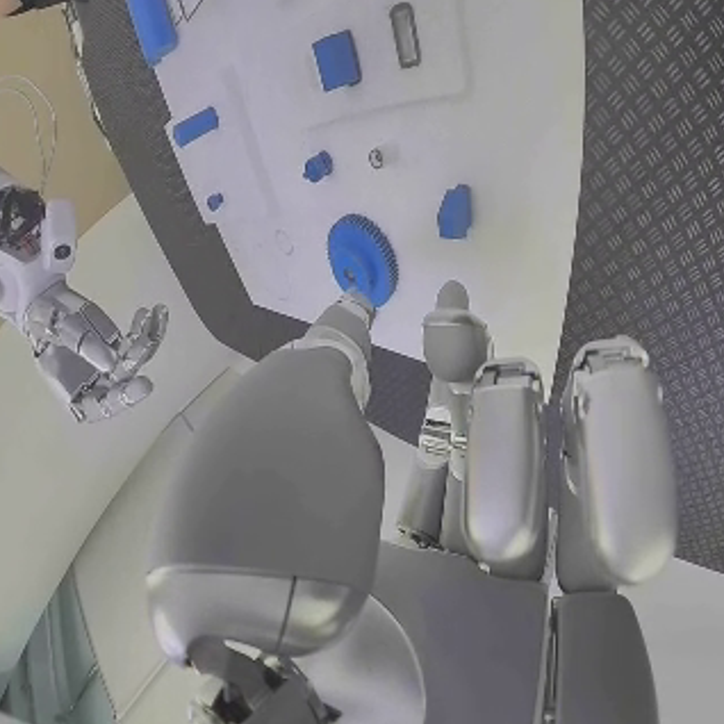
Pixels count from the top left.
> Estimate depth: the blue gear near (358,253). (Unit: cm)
21
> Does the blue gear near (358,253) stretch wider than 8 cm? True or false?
False
